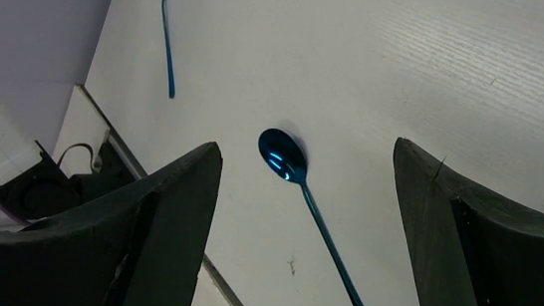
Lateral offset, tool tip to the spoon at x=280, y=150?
2.9 cm to the left, more or less.
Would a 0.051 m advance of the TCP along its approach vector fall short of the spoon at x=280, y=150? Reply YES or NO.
YES.
